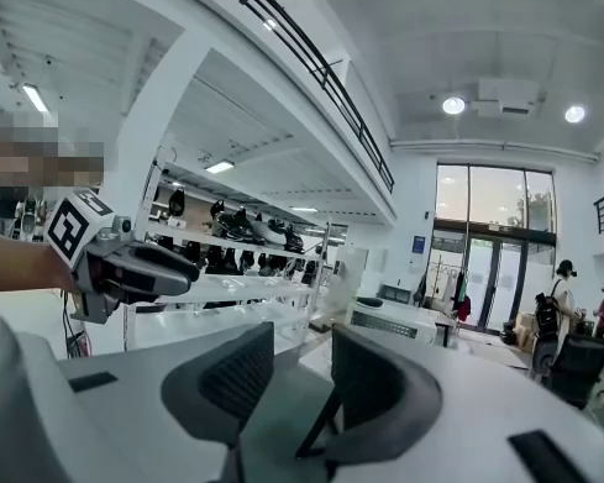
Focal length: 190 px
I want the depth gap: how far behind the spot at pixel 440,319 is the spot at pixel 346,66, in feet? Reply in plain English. That's about 2.4 feet.
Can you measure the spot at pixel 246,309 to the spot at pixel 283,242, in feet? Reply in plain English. Close to 3.2 feet.
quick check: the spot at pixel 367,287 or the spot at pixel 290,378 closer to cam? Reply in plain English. Looks like the spot at pixel 290,378.
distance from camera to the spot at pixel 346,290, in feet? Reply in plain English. It's 15.8 feet away.
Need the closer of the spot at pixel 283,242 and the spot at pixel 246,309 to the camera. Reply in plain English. The spot at pixel 283,242 is closest.
